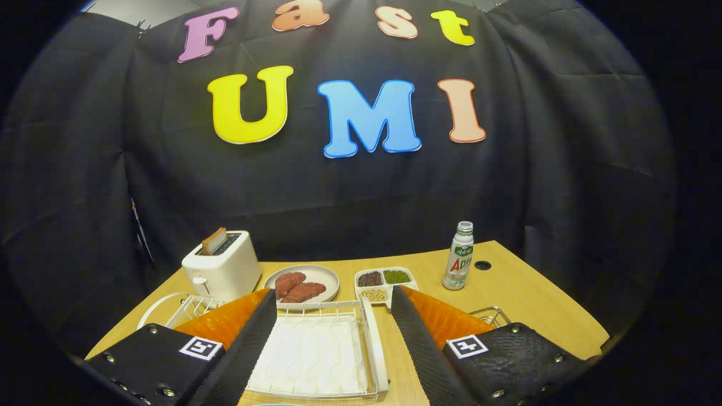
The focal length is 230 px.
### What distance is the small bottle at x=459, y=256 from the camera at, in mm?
Depth: 492 millimetres.

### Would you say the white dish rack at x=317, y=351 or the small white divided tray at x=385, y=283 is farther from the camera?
That would be the small white divided tray.

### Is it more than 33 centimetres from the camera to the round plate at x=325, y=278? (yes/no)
Yes.

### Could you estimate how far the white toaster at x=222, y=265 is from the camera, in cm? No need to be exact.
41 centimetres from the camera.

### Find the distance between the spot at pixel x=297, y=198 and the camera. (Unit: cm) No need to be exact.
About 76 centimetres.

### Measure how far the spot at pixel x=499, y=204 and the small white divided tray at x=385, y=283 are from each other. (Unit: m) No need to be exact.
It comes to 0.70 metres.

